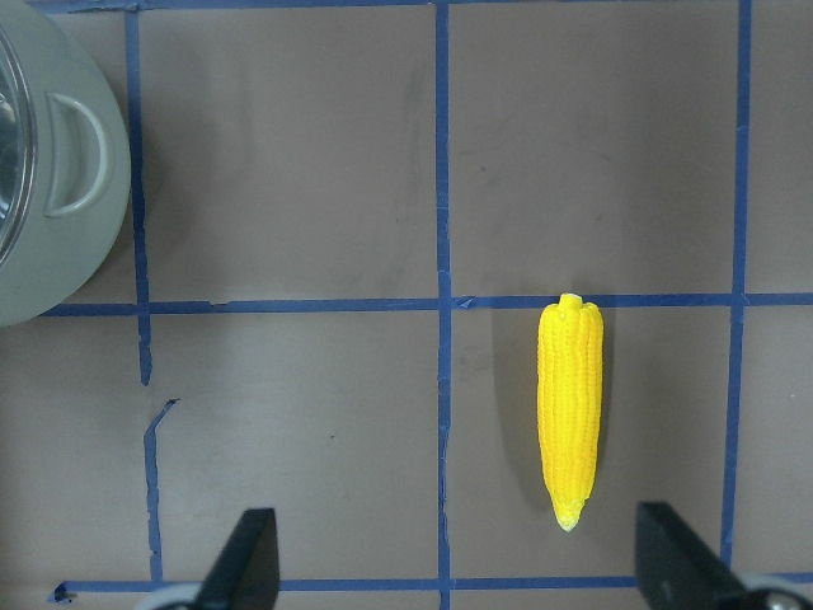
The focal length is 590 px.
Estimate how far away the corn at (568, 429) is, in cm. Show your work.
Real size ≈ 18.7 cm
Edges: (566, 530), (571, 294)
Size in the image = sqrt((571 - 566)^2 + (530 - 294)^2) = 236 px
Distance from the camera = focal length * real size / size in the image = 590 * 18.7 / 236 = 46.8 cm
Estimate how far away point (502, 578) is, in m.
0.498
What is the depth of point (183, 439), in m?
0.488
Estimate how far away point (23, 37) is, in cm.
34.7
